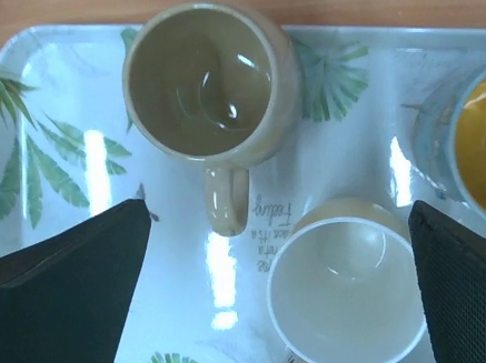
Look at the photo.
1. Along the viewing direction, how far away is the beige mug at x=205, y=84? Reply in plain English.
The z-distance from the camera to the beige mug at x=205, y=84 is 317 mm.
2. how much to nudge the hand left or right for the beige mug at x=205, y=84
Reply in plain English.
The left/right gap between the gripper fingers and the beige mug at x=205, y=84 measures 52 mm left.
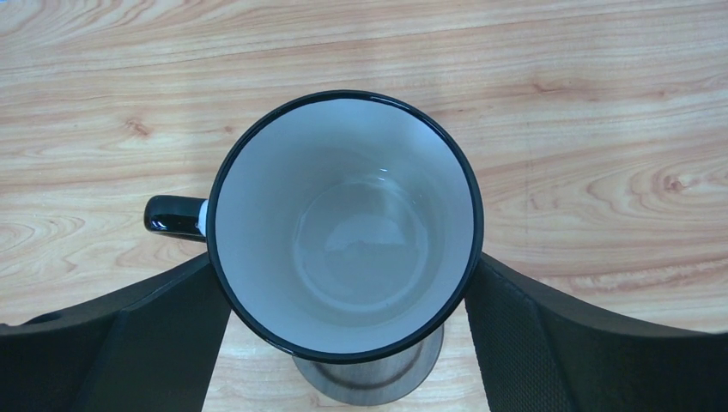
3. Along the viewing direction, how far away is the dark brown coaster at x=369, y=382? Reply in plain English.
The z-distance from the camera to the dark brown coaster at x=369, y=382 is 212 mm.
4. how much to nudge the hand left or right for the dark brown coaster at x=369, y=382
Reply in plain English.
The left/right gap between the gripper fingers and the dark brown coaster at x=369, y=382 measures 11 mm right.
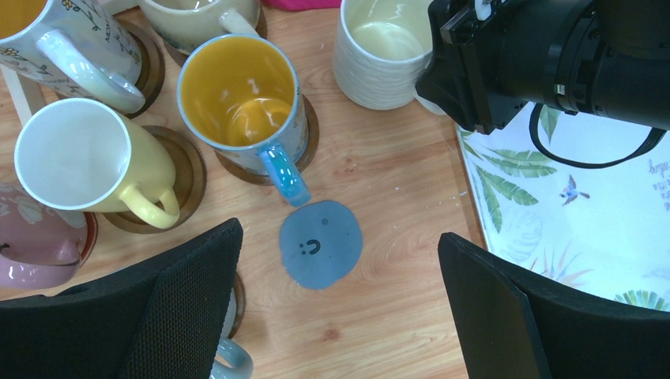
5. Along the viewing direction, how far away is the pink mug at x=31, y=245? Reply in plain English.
The z-distance from the camera to the pink mug at x=31, y=245 is 261 mm.
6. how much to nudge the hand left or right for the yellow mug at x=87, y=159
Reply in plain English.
The left/right gap between the gripper fingers and the yellow mug at x=87, y=159 measures 224 mm left.
